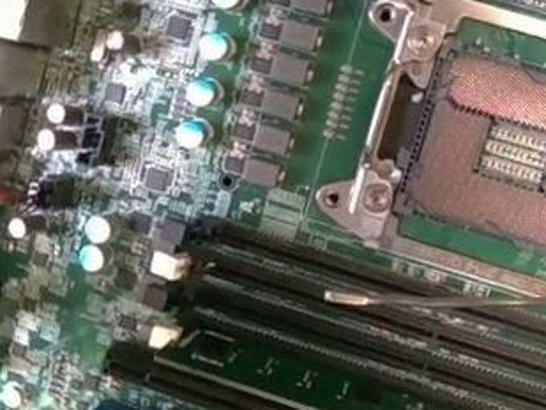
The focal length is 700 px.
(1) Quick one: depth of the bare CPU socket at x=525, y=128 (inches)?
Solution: around 7.6 in
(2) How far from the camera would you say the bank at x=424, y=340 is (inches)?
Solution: around 8.1 in
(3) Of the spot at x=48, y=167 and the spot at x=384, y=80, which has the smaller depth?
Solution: the spot at x=384, y=80
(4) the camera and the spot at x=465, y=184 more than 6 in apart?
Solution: yes
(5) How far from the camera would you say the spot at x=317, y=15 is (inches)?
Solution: around 7.8 in
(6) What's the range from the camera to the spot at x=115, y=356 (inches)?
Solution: around 8.6 in
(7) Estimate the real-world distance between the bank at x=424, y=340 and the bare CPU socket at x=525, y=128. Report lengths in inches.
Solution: around 2.7 in
